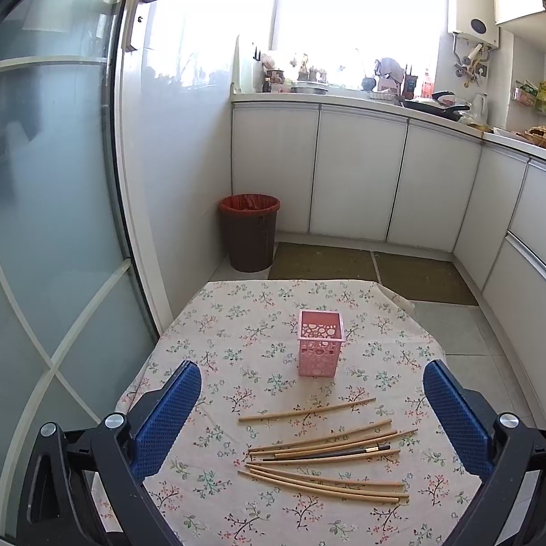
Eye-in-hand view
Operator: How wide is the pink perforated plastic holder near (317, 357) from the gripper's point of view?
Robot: 68mm
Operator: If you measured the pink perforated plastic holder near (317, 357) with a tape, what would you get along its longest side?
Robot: 119mm
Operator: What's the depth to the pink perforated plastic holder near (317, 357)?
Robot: 457mm
